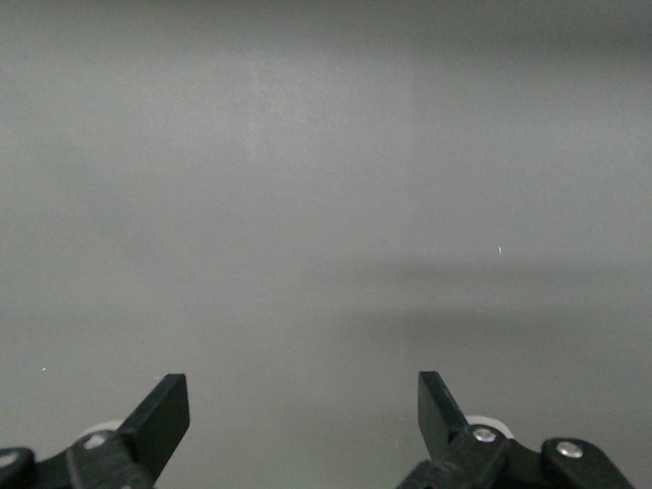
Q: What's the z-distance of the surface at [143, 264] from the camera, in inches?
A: 22.9 inches
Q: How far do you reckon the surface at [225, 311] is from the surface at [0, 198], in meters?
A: 0.371 meters
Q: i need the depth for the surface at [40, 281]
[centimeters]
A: 59.8 centimeters
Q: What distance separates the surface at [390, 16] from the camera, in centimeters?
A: 49.7 centimeters
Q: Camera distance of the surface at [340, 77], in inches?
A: 20.3 inches
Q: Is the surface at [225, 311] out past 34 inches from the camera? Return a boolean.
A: false
